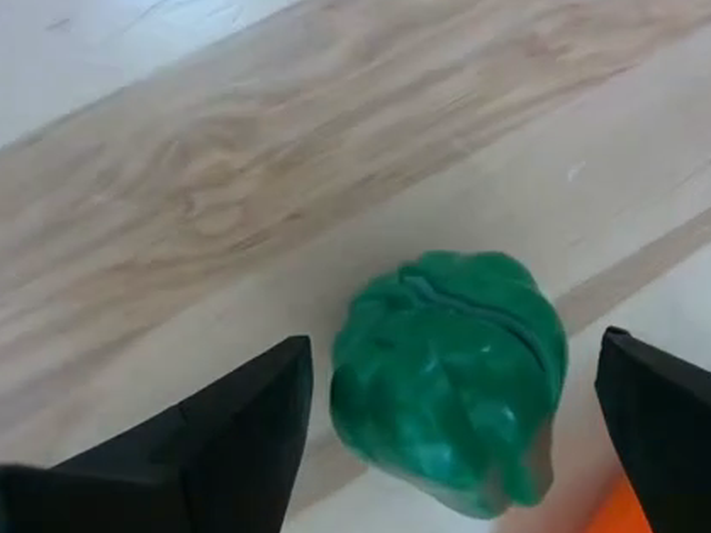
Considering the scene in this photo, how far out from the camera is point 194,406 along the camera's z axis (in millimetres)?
76

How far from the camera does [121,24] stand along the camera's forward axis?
0.114m

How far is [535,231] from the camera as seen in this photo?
0.136 meters

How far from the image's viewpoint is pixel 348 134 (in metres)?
0.125

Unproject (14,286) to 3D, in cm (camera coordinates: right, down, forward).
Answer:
(-7.2, 0.4, 12.2)

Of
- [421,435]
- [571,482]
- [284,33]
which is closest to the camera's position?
[421,435]

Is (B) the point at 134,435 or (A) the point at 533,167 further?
(A) the point at 533,167

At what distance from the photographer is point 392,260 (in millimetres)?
132

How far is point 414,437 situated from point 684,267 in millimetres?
98

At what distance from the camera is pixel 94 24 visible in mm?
114

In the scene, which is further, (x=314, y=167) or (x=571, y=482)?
(x=571, y=482)

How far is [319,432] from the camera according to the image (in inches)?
5.45

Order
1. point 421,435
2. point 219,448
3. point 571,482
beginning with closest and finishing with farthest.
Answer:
point 219,448 → point 421,435 → point 571,482

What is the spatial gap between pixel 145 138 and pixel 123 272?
0.029m

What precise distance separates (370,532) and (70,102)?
0.125 metres

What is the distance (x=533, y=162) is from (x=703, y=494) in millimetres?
84

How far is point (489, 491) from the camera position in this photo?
9.8 centimetres

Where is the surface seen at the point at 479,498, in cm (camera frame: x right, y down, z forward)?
(2.3, 4.2, 9.9)

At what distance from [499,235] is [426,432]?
5.9 cm

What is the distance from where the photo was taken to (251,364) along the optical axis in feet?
0.305

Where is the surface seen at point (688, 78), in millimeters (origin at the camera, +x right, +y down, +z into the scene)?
(85, -48, 133)

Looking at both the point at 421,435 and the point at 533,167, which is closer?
the point at 421,435

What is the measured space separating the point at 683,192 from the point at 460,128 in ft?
0.213
